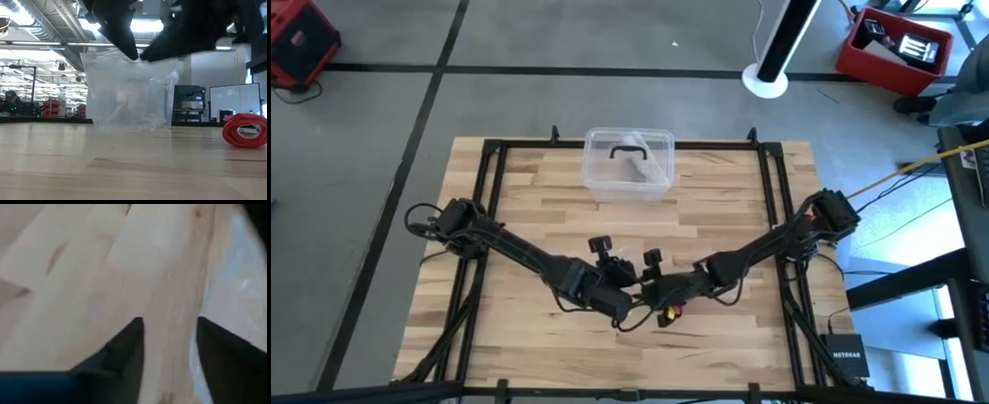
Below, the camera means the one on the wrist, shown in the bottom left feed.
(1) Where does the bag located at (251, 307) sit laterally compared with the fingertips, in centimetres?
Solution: The arm's lateral step to align the jaws with the bag located at (251, 307) is 13 cm right.
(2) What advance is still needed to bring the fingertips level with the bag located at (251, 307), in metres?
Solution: The forward distance from the fingertips along the gripper's pointing direction to the bag located at (251, 307) is 0.17 m.
